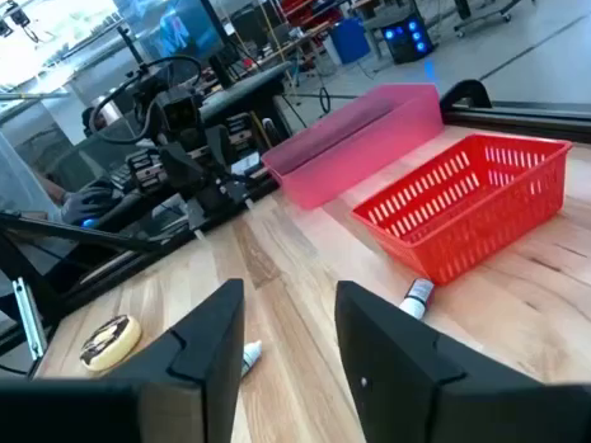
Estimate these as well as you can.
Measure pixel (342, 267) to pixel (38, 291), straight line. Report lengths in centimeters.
Pixel (342, 267) and pixel (38, 291) are 58.2 centimeters apart.
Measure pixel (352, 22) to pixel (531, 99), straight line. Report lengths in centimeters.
Pixel (352, 22) and pixel (531, 99) are 351.8 centimeters apart.
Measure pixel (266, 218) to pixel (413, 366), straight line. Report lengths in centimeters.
Pixel (266, 218) and pixel (413, 366) are 61.1 centimeters apart.
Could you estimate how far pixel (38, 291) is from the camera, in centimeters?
From the lens, pixel (38, 291) is about 70.4 centimeters away.
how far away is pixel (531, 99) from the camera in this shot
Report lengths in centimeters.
Along the camera's viewing axis, pixel (531, 99) is 271.2 centimeters out.
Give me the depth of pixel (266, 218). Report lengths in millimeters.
Along the camera's viewing axis, pixel (266, 218) is 673 millimeters out.
